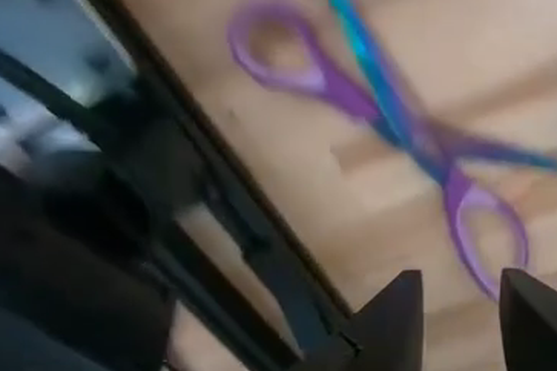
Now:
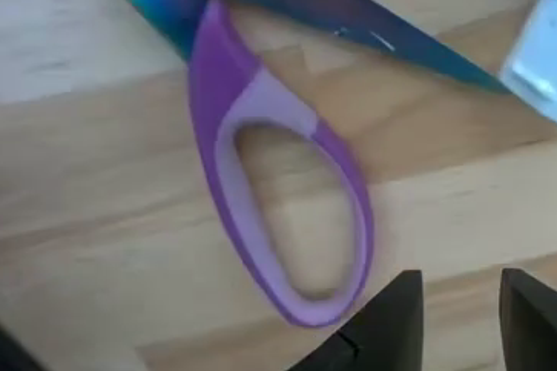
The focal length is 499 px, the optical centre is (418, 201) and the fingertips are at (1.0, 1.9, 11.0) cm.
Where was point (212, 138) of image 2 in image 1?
[453, 215]
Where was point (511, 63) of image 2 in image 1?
out of view
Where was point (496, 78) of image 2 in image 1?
out of view
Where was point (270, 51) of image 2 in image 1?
[477, 173]
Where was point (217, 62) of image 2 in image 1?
[456, 184]
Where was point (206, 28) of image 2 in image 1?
[452, 172]
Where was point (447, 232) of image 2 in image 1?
out of view
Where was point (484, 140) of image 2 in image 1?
out of view
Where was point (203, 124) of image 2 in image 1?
[450, 209]
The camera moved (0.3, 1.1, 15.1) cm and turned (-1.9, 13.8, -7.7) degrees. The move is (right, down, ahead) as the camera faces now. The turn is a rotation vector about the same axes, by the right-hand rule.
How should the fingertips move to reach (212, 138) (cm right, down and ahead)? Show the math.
In image 1: (453, 215)
Lens distortion: small
With the camera's turn undone = (453, 215) rotated by (1.9, -13.8, 7.7) degrees = (331, 195)
Disparity in x = 331 - 212 = 119 px
Pixels from centre = 331 - 418 = -87 px
Depth = (focal length · move right - pixels from centre · move ahead) / disparity = (499 · 0.3 - (-87) · 15.1) / 119 = (149.7 - (-1313.7)) / 119 = 1463.4 / 119 = 12.3 cm
Right of the camera = (x - centre x) · depth / focal length = (212 - 418) · 12.3 / 499 = -5.1 cm
Down from the camera = (y - centre y) · depth / focal length = (138 - 201) · 12.3 / 499 = -1.6 cm
Offset = (right, down, depth) - fingertips = (-5.1, -1.6, 12.3) - (1.0, 1.9, 11.0) = (-6.1, -3.5, 1.3) cm
Between the fingers? no
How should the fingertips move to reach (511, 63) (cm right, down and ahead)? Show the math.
In image 1: out of view, so can't triangulate
Estimated depth ≈ 10.7 cm
Right of the camera = (x - centre x) · depth / focal length = (511 - 418) · 10.7 / 499 = 2.0 cm
Down from the camera = (y - centre y) · depth / focal length = (63 - 201) · 10.7 / 499 = -3.0 cm
Offset = (right, down, depth) - fingertips = (2.0, -3.0, 10.7) - (1.0, 1.9, 11.0) = (1.0, -4.9, -0.3) cm
Between the fingers? no
